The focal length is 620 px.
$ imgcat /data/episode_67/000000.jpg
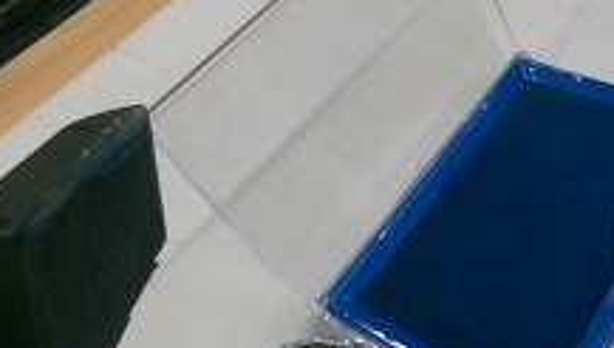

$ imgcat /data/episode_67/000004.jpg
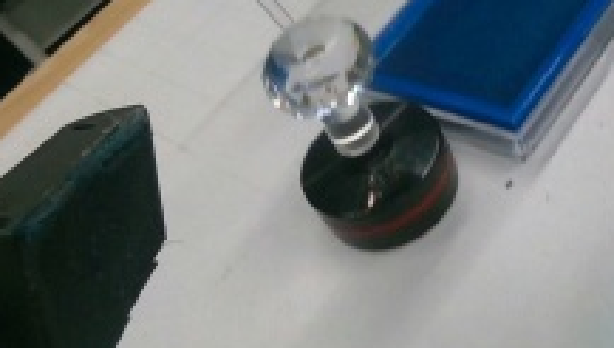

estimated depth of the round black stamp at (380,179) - 200mm.
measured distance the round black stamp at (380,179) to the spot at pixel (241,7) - 207mm.
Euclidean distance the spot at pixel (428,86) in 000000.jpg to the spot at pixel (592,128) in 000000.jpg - 64mm.
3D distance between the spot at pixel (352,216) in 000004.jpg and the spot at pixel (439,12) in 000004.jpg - 108mm.
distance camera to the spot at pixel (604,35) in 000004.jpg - 218mm.
